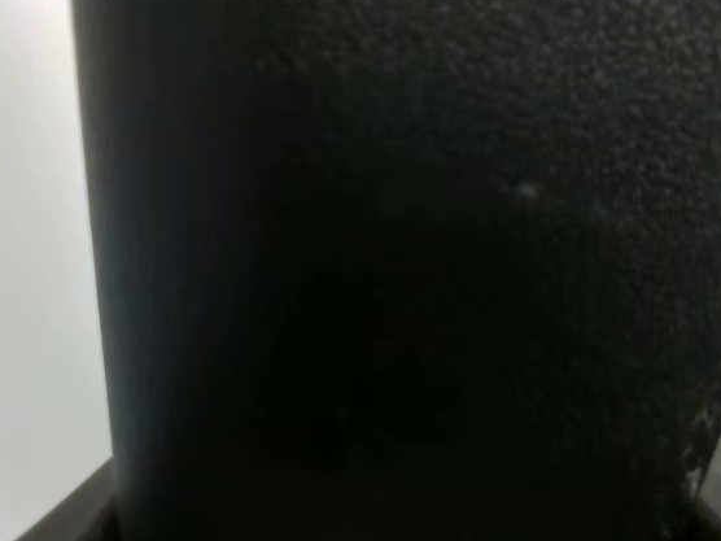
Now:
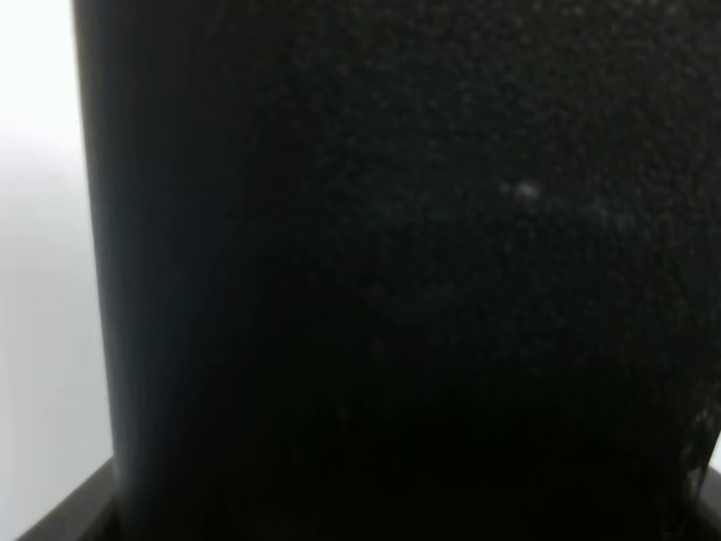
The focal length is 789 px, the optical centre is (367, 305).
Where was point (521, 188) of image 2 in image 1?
moved
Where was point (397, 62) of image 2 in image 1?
moved
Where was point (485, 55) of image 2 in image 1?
moved
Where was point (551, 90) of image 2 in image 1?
moved
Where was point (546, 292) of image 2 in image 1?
moved
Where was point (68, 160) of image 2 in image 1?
out of view
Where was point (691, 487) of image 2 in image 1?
on the gripper
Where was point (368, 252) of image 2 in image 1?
moved
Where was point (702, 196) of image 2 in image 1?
moved
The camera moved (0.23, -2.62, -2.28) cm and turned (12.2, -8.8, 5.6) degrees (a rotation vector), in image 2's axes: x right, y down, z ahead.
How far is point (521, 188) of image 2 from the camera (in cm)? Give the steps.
Match in image 1: it moved, so can't triangulate
Depth by eye ≈ 7.6 cm
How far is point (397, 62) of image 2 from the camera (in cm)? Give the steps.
Match in image 1: it moved, so can't triangulate
Depth by eye ≈ 7.0 cm
